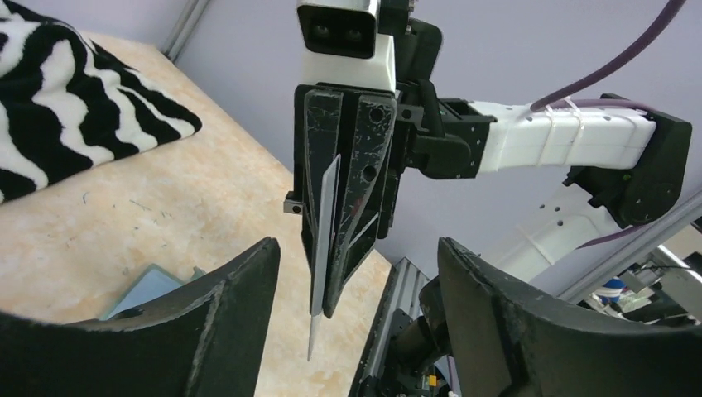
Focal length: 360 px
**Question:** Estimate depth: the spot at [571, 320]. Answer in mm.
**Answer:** 66 mm

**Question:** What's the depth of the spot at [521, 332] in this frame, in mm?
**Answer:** 71 mm

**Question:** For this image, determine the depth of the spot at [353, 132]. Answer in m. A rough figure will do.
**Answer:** 0.21 m

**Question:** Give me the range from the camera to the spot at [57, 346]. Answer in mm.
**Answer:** 43 mm

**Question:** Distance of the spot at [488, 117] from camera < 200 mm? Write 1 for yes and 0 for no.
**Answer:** 0

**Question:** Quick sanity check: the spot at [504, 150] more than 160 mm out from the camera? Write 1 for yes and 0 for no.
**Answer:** 1

